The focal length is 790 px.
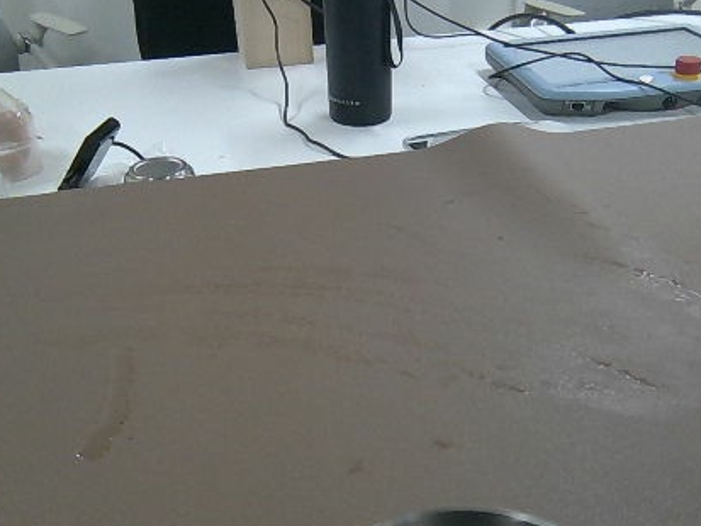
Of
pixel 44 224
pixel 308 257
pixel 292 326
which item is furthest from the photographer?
pixel 44 224

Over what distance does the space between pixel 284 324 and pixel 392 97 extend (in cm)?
65.6

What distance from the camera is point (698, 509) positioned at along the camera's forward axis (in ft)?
0.833

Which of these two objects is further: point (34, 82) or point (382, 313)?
point (34, 82)

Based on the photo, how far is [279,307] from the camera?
1.223ft

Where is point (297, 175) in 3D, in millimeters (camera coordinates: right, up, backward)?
(-33, 55, -508)

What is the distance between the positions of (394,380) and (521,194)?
19.4 centimetres

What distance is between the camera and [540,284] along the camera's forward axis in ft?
1.254

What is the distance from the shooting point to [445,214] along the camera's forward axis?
45.2 centimetres

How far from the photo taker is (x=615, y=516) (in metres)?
0.253

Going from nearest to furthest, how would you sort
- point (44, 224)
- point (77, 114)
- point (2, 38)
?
point (44, 224) → point (77, 114) → point (2, 38)

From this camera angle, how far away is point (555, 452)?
11.06 inches

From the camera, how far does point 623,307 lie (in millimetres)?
362

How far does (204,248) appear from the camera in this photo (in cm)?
42.6

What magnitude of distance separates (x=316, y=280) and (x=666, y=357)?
0.167 m

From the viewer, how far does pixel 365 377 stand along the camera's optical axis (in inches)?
12.73

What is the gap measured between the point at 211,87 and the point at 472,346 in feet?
2.518

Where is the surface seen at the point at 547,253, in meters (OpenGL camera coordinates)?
(0.103, 0.005, -0.409)

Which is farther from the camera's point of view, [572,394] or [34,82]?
[34,82]

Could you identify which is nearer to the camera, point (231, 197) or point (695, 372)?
point (695, 372)

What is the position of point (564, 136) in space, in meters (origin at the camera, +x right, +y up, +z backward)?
(0.148, 0.088, -0.549)

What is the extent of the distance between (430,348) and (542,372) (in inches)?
1.92

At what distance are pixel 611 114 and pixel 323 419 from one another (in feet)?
2.296
